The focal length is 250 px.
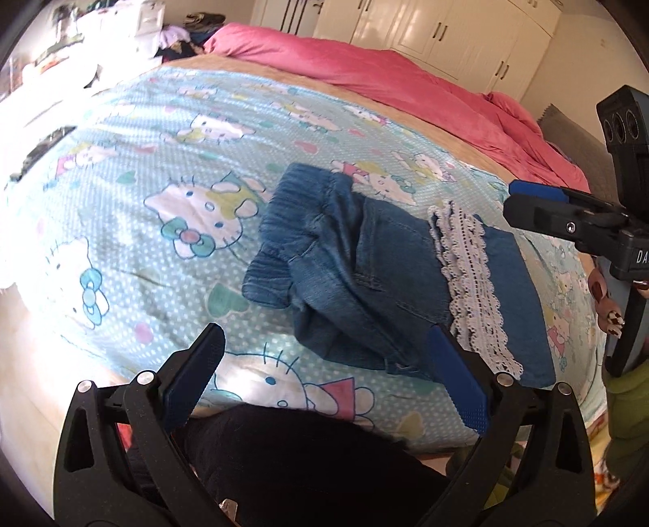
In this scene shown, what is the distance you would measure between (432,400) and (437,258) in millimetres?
135

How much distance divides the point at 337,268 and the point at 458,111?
85.7cm

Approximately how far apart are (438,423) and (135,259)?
0.913 feet

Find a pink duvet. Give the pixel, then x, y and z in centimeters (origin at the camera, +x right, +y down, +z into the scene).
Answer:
(385, 77), at (19.2, -56.7, 61.2)

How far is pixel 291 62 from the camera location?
588 millimetres

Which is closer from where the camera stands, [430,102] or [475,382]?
[475,382]

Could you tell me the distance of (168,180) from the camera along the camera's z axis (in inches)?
8.05

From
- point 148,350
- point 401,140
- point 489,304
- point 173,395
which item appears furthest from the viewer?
point 401,140

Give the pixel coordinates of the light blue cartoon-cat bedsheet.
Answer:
[162,202]

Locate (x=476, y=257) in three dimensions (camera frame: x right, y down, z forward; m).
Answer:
(0.161, -0.002, 0.230)

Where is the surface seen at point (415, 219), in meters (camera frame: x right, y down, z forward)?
(0.098, -0.043, 0.257)

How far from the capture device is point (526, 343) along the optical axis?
196 mm

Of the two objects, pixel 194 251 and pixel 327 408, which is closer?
pixel 327 408

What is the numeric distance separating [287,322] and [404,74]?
866 millimetres

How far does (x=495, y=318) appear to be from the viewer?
200 millimetres

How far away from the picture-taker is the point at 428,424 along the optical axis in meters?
0.156

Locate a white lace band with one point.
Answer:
(470,279)

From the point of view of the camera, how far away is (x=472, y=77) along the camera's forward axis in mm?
1792

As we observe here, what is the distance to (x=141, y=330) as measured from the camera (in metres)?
0.136

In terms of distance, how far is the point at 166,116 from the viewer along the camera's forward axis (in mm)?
283
